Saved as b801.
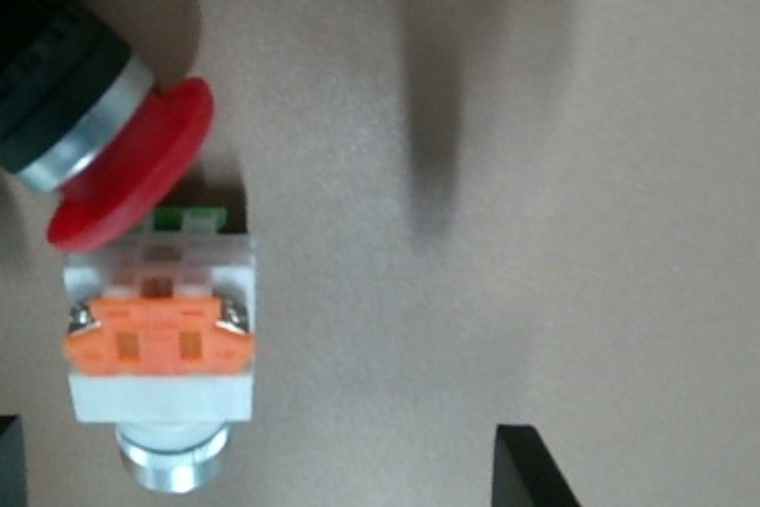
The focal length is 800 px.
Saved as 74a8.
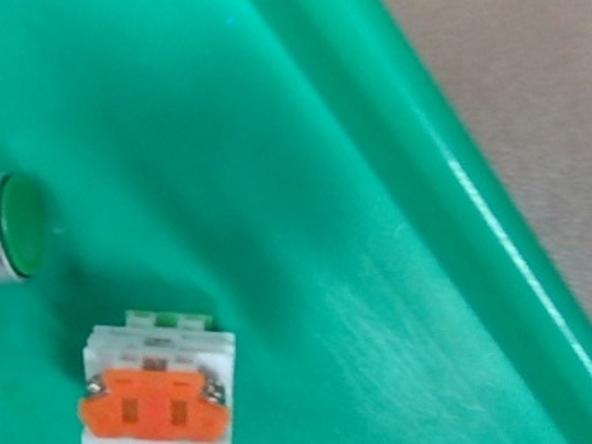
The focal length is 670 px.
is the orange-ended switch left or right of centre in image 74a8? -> left
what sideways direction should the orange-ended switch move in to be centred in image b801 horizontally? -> right
